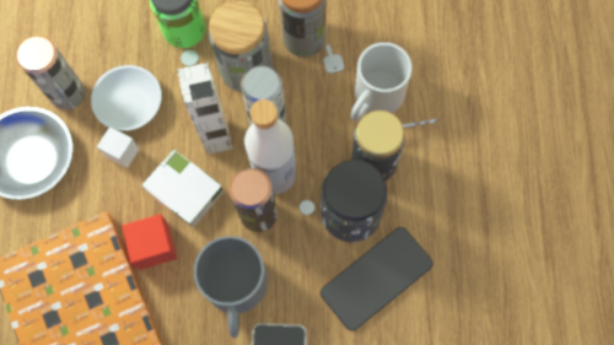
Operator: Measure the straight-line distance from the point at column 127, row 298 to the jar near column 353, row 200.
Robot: Roughly 32.9 centimeters.
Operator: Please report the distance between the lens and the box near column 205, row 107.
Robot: The box near column 205, row 107 sits about 93.8 centimeters away.
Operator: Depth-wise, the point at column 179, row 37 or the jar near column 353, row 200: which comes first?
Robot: The jar near column 353, row 200 is closer to the camera.
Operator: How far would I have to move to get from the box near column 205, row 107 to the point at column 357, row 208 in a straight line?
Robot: approx 22.5 centimeters
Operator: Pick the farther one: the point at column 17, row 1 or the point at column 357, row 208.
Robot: The point at column 17, row 1, it's more distant.
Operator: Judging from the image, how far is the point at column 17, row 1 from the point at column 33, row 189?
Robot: They're about 31.0 centimeters apart.
